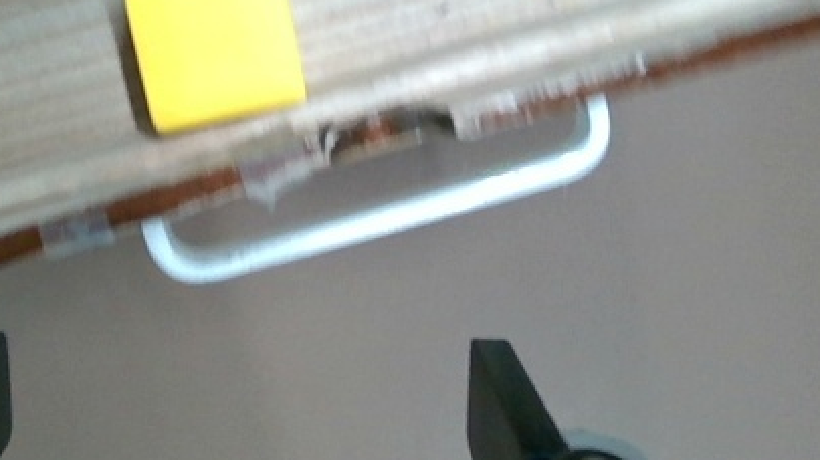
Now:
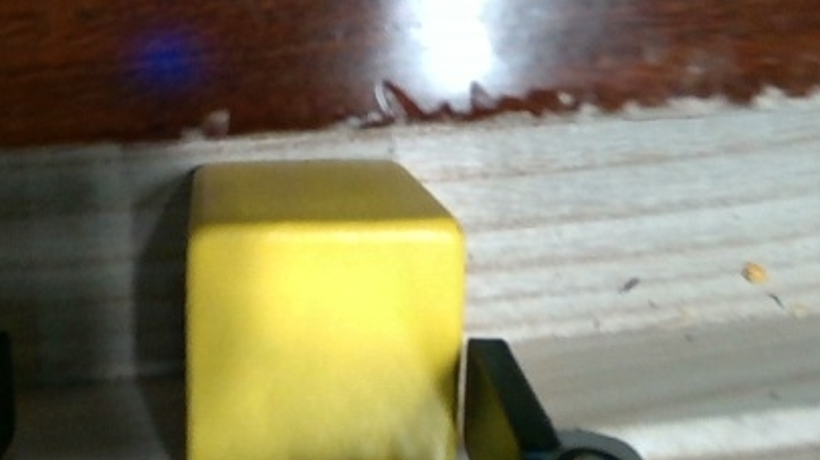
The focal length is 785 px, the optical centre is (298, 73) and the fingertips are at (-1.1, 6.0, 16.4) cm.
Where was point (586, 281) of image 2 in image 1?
[413, 11]
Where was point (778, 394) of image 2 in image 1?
[526, 36]
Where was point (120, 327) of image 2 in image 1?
[118, 92]
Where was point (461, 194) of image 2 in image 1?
out of view
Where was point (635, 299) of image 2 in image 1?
[451, 19]
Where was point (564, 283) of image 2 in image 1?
[398, 16]
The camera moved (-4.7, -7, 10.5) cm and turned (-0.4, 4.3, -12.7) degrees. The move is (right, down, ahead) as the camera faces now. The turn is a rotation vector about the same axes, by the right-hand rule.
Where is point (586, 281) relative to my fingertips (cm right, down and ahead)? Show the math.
Match in image 1: (413, 11)
Lens distortion: small
Without the rotation = (413, 11) rotated by (0.4, -4.3, 12.7) degrees = (365, 26)
Disparity in y = 26 − 281 = -255 px
Pixels from centre = 26 − 73 = -47 px
Depth = (focal length × move down − pixels from centre × move ahead) / disparity = (785 × (-7) − (-47) × 10.5) / (-255) = (-5495 − (-493.5)) / (-255) = -5001.5 / (-255) = 19.6 cm
Right of the camera = (x − centre x) × depth / focal length = (586 − 298) × 19.6 / 785 = 7.2 cm
Down from the camera = (y − centre y) × depth / focal length = (281 − 73) × 19.6 / 785 = 5.2 cm
From the fingertips = (right, down, depth) − fingertips = (7.2, 5.2, 19.6) − (-1.1, 6.0, 16.4) = (8.3, -0.8, 3.2) cm
Between the fingers? no
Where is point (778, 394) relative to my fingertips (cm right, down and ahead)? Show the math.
Match in image 1: (526, 36)
Lens distortion: small
Without the rotation = (526, 36) rotated by (0.4, -4.3, 12.7) degrees = (467, 75)
Disparity in y = 75 − 394 = -319 px
Pixels from centre = 75 − 73 = 2 px
Depth = (focal length × move down − pixels from centre × move ahead) / disparity = (785 × (-7) − 2 × 10.5) / (-319) = (-5495 − 21) / (-319) = -5516 / (-319) = 17.3 cm
Right of the camera ≈ 10.7 cm
Down from the camera ≈ 7.2 cm
From the fingertips = (right, down, depth) − fingertips = (10.7, 7.2, 17.3) − (-1.1, 6.0, 16.4) = (11.8, 1.2, 0.9) cm
Between the fingers? no
